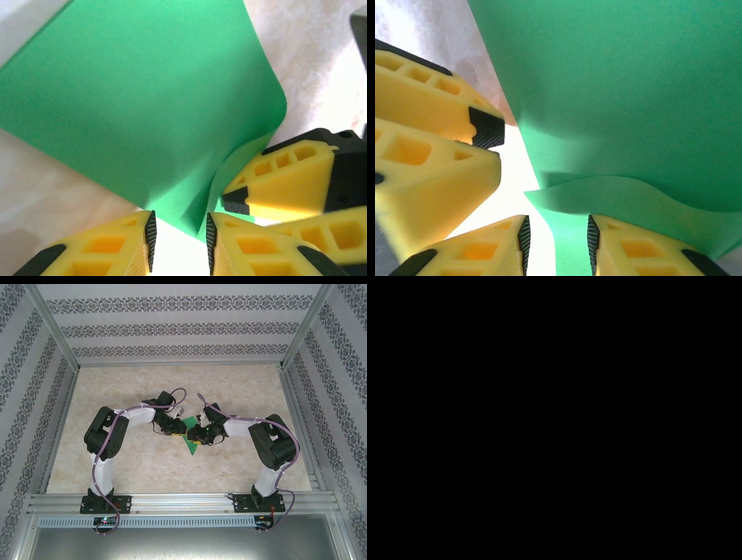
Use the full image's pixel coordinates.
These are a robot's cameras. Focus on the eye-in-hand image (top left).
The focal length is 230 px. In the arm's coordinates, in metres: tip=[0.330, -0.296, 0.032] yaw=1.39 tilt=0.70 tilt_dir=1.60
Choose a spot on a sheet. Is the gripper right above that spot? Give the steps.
Sheet: at (144, 103)
Where the gripper would land: (159, 204)
Gap right in the picture: about -0.007 m
Gap up in the picture: about 0.048 m
Picture right, in the arm's axes = (cos(yaw), sin(yaw)) = (cos(1.39), sin(1.39)) = (0.180, 0.984)
Picture up, in the arm's axes = (-sin(yaw), cos(yaw)) = (-0.984, 0.180)
Move = gap right * picture right + gap up * picture up = -0.007 * (0.180, 0.984) + 0.048 * (-0.984, 0.180) = (-0.048, 0.002) m
New position = tip + move = (0.330, -0.296) + (-0.048, 0.002) = (0.282, -0.294) m
Length of the move = sqrt((-0.048)^2 + 0.002^2) = 0.048 m
Lined up (within 0.02 m)? 0.048 >= 0.02, so no
